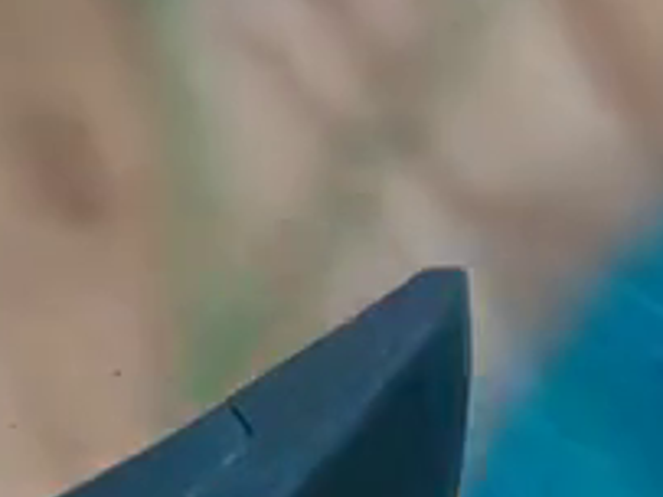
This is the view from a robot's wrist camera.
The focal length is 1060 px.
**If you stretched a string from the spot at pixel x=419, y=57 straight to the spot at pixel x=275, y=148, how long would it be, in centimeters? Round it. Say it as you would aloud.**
four centimetres

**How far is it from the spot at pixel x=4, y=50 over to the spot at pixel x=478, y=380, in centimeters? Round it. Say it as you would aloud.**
thirteen centimetres

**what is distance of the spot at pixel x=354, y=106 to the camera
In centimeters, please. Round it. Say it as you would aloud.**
twenty-four centimetres

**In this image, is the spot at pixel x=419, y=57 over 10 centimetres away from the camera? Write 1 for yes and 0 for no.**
1

